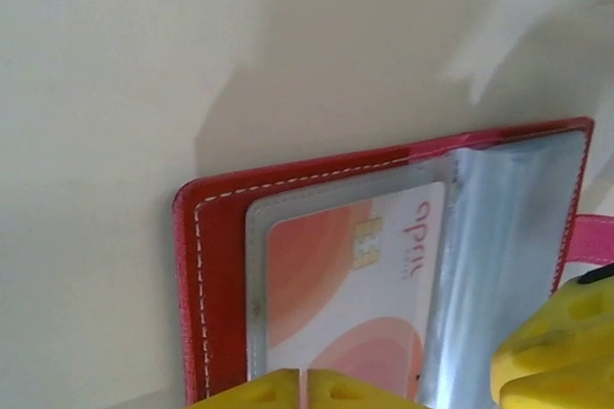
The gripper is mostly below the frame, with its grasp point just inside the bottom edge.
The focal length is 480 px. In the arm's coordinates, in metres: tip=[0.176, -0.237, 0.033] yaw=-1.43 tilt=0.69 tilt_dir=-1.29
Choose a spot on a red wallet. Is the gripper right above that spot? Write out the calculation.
Red wallet: pixel (212, 203)
Where the gripper would land: (269, 364)
Offset right in the image ~ -0.009 m
Offset up in the image ~ 0.038 m
Image right, in the arm's axes = (cos(yaw), sin(yaw)) = (cos(-1.43), sin(-1.43)) = (0.140, -0.990)
Image up, in the arm's axes = (-sin(yaw), cos(yaw)) = (0.990, 0.140)
Move = offset right * image right + offset up * image up = -0.009 * (0.140, -0.990) + 0.038 * (0.990, 0.140) = (0.036, 0.014) m
Goal = tip + move = (0.176, -0.237) + (0.036, 0.014) = (0.212, -0.223) m
Distance to move = sqrt(0.036**2 + 0.014**2) = 0.039 m
Lined up (within 0.02 m)? 0.039 >= 0.02, so no
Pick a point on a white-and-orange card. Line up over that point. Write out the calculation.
White-and-orange card: pixel (350, 276)
Where the gripper would land: (269, 364)
Offset right in the image ~ 0.023 m
Offset up in the image ~ 0.013 m
Image right, in the arm's axes = (cos(yaw), sin(yaw)) = (cos(-1.43), sin(-1.43)) = (0.140, -0.990)
Image up, in the arm's axes = (-sin(yaw), cos(yaw)) = (0.990, 0.140)
Move = offset right * image right + offset up * image up = 0.023 * (0.140, -0.990) + 0.013 * (0.990, 0.140) = (0.016, -0.021) m
Goal = tip + move = (0.176, -0.237) + (0.016, -0.021) = (0.192, -0.258) m
Distance to move = sqrt(0.016**2 + (-0.021)**2) = 0.026 m
Lined up already (within 0.02 m)? 0.026 >= 0.02, so no
